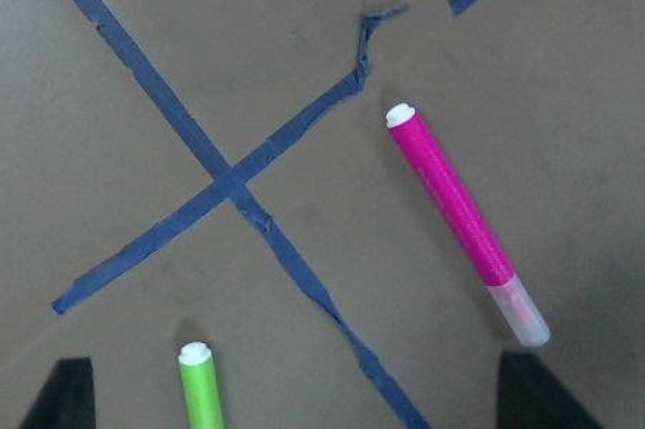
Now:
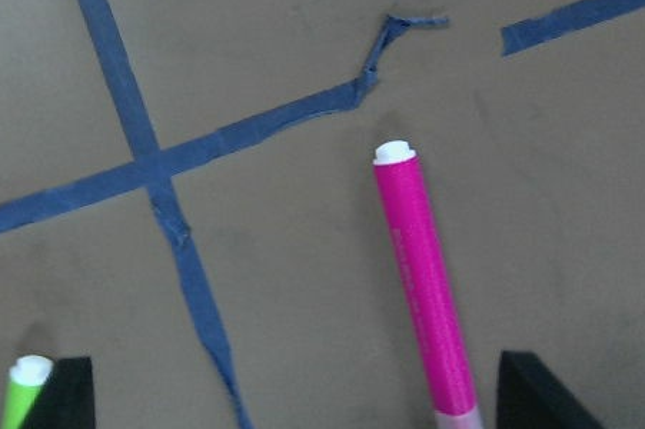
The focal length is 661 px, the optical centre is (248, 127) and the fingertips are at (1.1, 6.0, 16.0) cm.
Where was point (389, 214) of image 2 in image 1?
[410, 159]
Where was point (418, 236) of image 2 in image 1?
[435, 168]
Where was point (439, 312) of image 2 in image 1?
[468, 216]
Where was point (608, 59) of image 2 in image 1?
out of view
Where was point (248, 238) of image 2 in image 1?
[314, 209]
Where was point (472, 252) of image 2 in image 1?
[477, 165]
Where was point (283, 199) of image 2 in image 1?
[331, 173]
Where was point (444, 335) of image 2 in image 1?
[476, 231]
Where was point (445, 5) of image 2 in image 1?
out of view
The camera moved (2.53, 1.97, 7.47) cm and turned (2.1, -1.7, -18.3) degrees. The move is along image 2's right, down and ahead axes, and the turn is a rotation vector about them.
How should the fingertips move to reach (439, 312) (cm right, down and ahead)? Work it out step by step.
Match in image 1: (468, 216)
Lens distortion: small
Corrected for the turn = (468, 216) rotated by (-2.1, 1.7, 18.3) degrees = (448, 310)
Shift in x = 448 - 439 = 9 px, too small to triangulate
Depth by eye ~ 23.4 cm
Right of the camera = (x - centre x) * depth / focal length = (439 - 248) * 23.4 / 661 = 6.8 cm
Down from the camera = (y - centre y) * depth / focal length = (312 - 127) * 23.4 / 661 = 6.5 cm
From the fingertips = (right, down, depth) - fingertips = (6.8, 6.5, 23.4) - (1.1, 6.0, 16.0) = (5.7, 0.5, 7.4) cm
Between the fingers? no
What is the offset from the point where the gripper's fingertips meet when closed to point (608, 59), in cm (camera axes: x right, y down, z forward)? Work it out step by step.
Match in image 1: out of view, so can't triangulate
Depth by eye ~ 24.3 cm
Right of the camera = (x - centre x) * depth / focal length = (608 - 248) * 24.3 / 661 = 13.2 cm
Down from the camera = (y - centre y) * depth / focal length = (59 - 127) * 24.3 / 661 = -2.5 cm
From the fingertips = (right, down, depth) - fingertips = (13.2, -2.5, 24.3) - (1.1, 6.0, 16.0) = (12.1, -8.5, 8.3) cm
Between the fingers? no
